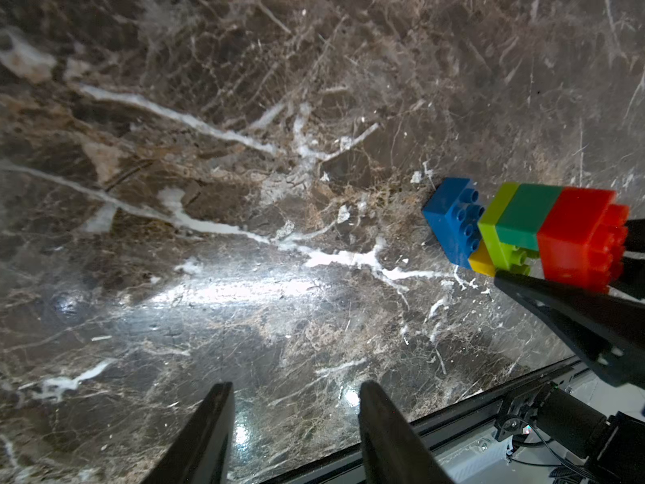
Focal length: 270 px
What is the distance between the camera and the spot at (319, 375)? Tell me briefly.
I'd estimate 198 mm.

What's the distance from my viewpoint to the spot at (610, 349)? Tell me briefly.
Around 172 mm.

Guess how far the spot at (132, 159) is from the lens. Tell me briefly.
Estimated at 106 mm.

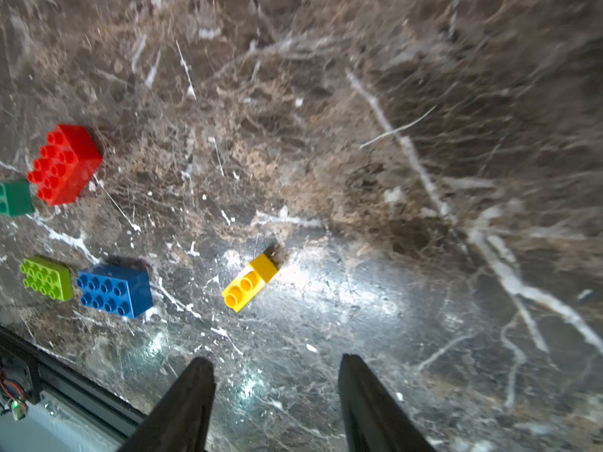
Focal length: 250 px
What is the distance between the camera and the spot at (417, 179)? Tell me briefly.
I'd estimate 132 mm.

What's the distance from my viewpoint to the spot at (106, 297)? Tell me briefly.
Around 200 mm.

Guess how far the spot at (97, 415) is from the lens. Tell me briefly.
Estimated at 291 mm.

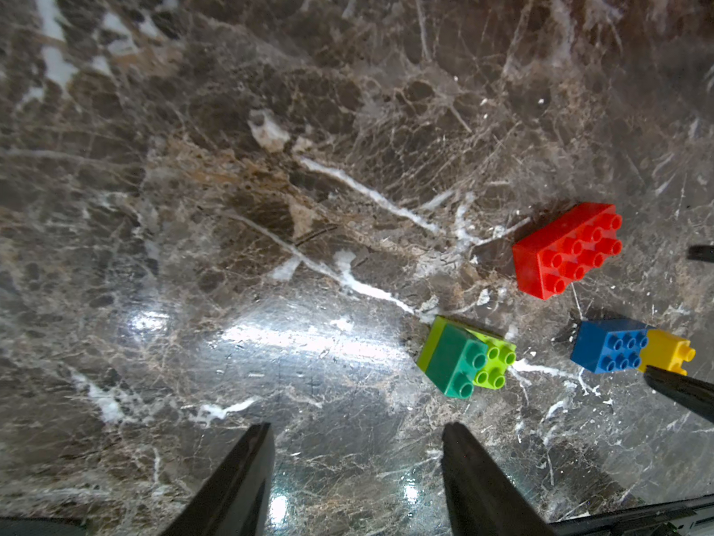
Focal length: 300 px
What is the distance between the camera and the spot at (374, 88)? Tell me briefly.
I'd estimate 135 mm.

What's the distance from my viewpoint to the spot at (398, 186)? Tell me briefly.
Around 151 mm.

Guess how far the spot at (147, 198) is from the lens. Tell me briefly.
Estimated at 116 mm.

